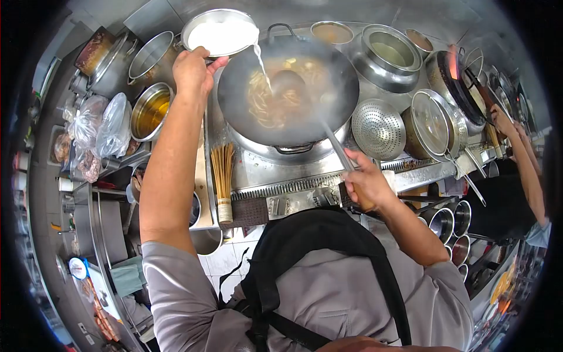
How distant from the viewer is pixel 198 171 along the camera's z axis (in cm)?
64.9

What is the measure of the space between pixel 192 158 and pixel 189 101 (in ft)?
0.308

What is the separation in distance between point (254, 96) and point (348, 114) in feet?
1.052

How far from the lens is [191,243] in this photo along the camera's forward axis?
0.849ft

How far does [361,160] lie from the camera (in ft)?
1.169

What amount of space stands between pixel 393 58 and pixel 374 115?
38.2 cm

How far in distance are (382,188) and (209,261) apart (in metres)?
1.526

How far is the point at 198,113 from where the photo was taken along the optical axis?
0.861 feet

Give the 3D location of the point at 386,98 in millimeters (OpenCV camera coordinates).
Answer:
(491, -361, 675)

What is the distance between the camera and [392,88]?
0.650m

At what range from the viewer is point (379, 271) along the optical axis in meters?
0.202

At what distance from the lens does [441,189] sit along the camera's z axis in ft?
3.985

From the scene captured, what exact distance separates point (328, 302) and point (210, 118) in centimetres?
76.2

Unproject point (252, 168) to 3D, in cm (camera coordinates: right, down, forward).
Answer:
(-11.2, -3.0, 68.8)

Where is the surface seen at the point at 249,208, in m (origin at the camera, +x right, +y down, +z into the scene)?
(-0.111, 0.113, 0.617)

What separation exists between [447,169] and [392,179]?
373 mm

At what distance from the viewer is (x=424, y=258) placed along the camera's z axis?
0.793 feet

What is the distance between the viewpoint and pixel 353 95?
481 millimetres
